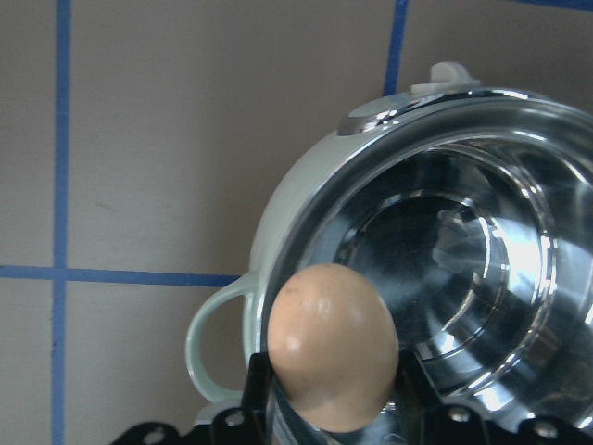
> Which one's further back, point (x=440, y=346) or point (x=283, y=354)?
Point (x=440, y=346)
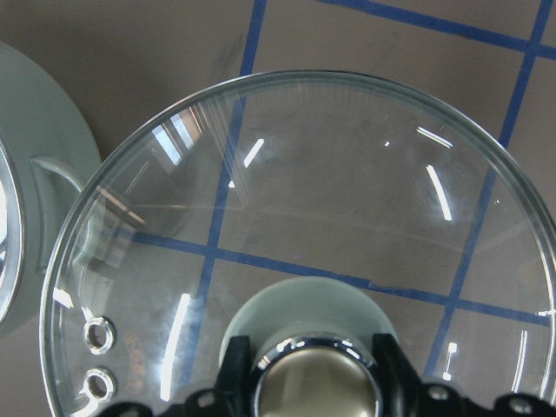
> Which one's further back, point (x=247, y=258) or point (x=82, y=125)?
Point (x=247, y=258)
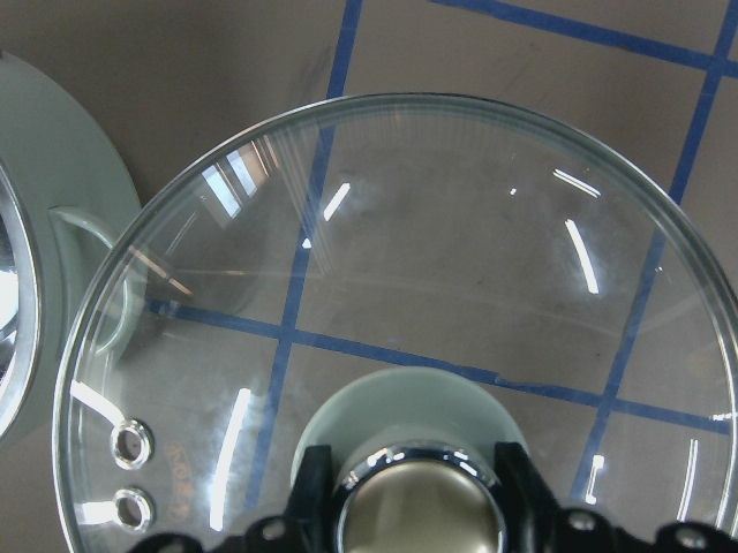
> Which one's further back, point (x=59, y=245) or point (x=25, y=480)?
Point (x=25, y=480)
